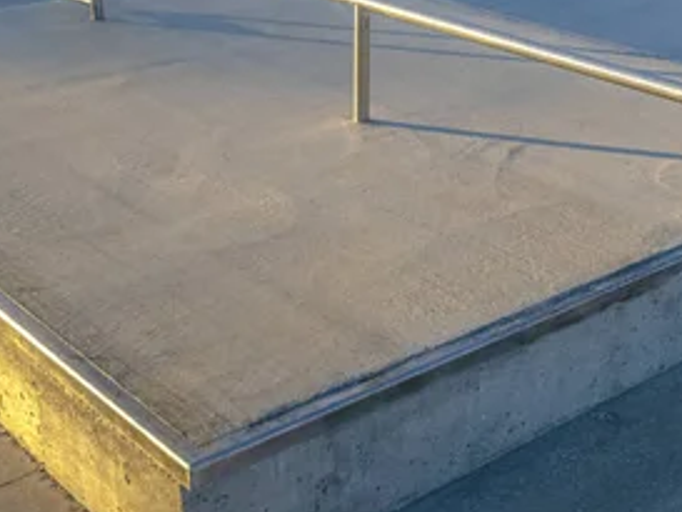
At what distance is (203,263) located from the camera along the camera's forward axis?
3.66 m

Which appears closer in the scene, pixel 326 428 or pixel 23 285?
pixel 326 428

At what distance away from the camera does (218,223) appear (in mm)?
3937

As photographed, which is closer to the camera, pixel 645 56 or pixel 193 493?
pixel 193 493

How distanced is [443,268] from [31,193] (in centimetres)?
155

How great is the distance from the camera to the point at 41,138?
4.69m

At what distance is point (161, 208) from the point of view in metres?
4.06

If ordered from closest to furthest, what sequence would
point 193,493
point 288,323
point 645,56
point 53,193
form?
point 193,493
point 288,323
point 53,193
point 645,56

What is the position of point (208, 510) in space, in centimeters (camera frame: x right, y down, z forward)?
(-30, 59, 270)

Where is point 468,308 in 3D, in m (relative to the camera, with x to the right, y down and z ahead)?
(0.37, 0.15, 3.31)

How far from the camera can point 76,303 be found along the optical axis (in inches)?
133

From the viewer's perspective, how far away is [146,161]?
448 cm

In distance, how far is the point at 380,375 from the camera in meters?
2.97

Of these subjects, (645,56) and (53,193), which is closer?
(53,193)

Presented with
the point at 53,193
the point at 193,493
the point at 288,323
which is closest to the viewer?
the point at 193,493

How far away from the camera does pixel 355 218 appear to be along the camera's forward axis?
3970 mm

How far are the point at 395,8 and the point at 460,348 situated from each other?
1.56 meters

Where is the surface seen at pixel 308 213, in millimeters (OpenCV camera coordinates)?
(-110, -146, 4016)

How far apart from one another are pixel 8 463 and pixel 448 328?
129cm

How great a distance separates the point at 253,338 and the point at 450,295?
603 millimetres

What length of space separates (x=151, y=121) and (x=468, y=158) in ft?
4.47

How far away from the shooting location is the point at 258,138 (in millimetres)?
4705

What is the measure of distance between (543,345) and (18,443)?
1531 mm
